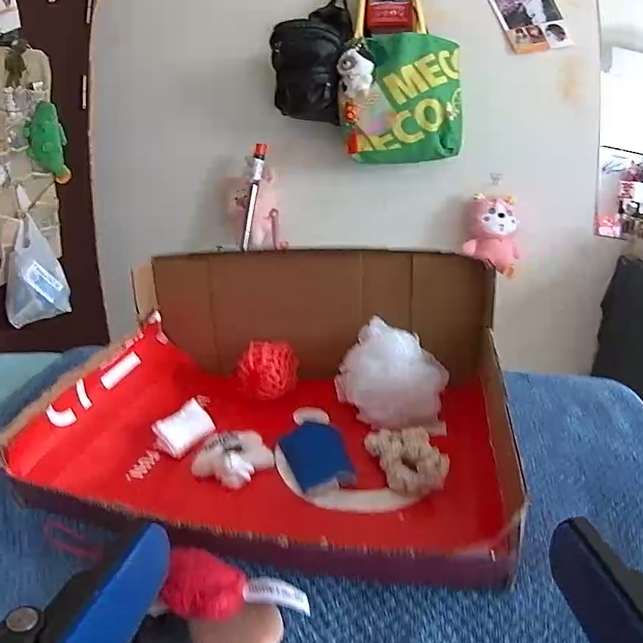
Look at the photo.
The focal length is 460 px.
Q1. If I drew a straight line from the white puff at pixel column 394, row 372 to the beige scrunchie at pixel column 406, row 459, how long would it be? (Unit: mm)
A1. approximately 84 mm

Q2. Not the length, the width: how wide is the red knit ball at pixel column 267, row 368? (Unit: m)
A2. approximately 0.061 m

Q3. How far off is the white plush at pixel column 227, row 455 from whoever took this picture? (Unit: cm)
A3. approximately 32.5 cm

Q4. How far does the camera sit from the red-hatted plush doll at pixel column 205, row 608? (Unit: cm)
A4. approximately 19.2 cm

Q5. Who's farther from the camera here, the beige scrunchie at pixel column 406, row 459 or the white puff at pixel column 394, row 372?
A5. the white puff

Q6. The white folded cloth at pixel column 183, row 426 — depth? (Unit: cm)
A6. approximately 36.6 cm

